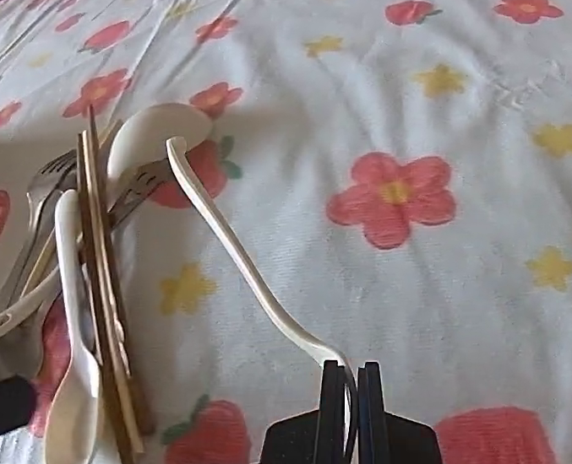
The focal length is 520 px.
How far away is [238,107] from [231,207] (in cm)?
7.6

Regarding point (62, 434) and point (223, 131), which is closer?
point (62, 434)

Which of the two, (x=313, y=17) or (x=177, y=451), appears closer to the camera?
(x=177, y=451)

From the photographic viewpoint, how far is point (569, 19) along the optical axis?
0.898ft

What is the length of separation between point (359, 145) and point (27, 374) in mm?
188

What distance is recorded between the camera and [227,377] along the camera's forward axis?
0.188 meters

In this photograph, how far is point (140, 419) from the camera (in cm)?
18.7

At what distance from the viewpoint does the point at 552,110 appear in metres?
0.229

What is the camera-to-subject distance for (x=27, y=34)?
0.504 meters

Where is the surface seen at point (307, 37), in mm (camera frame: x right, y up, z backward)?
(12, 126, -321)

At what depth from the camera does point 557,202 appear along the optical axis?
196mm

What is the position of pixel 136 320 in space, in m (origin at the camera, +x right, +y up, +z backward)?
(-0.065, -0.037, -0.216)

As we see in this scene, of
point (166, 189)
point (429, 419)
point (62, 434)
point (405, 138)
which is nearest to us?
point (429, 419)

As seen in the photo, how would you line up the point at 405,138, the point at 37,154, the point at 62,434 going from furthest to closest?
the point at 37,154 → the point at 405,138 → the point at 62,434

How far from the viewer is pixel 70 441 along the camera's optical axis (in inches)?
7.02

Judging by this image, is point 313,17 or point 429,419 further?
point 313,17

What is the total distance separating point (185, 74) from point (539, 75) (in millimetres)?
220

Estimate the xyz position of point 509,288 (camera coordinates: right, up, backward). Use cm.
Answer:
(8.2, -2.1, -17.8)

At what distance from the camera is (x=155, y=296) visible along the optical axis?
0.222 metres

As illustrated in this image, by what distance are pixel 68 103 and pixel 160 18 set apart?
0.358 ft

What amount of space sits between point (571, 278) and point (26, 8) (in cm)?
68.2

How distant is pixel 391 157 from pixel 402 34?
0.361ft

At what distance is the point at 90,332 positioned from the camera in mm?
214
